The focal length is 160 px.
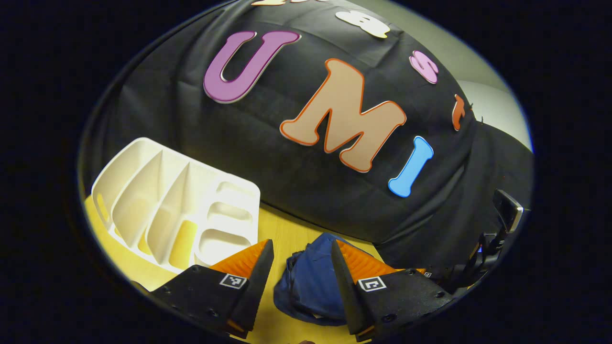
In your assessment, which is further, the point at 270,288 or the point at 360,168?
the point at 360,168

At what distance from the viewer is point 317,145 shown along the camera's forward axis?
17.39 inches

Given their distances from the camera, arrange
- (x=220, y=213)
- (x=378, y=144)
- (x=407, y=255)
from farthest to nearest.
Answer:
(x=407, y=255), (x=378, y=144), (x=220, y=213)

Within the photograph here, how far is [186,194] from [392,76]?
2.407 ft

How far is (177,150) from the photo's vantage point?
1.397 ft

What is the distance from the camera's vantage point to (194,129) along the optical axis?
0.386 metres

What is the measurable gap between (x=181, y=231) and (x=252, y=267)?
1.116ft

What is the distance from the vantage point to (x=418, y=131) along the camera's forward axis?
0.452 m

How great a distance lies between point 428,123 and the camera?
439 millimetres

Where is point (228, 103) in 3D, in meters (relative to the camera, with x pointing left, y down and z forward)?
(0.218, -0.228, 0.351)

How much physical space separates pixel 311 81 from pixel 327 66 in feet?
0.239

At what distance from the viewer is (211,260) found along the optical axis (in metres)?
0.160

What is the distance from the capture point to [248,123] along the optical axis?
1.275 ft

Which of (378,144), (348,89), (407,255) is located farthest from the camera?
(407,255)

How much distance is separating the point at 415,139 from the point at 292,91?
484 millimetres

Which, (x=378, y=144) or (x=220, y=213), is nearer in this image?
(x=220, y=213)

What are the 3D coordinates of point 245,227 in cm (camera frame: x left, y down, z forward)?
(11.2, 11.1, 25.4)

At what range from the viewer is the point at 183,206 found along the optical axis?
305 mm

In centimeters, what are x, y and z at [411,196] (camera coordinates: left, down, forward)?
(-50.8, 11.9, 59.7)

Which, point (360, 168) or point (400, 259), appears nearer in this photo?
point (360, 168)

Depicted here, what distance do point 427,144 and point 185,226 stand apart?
900 mm

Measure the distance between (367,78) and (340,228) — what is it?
27.03 inches

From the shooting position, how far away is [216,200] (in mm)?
254
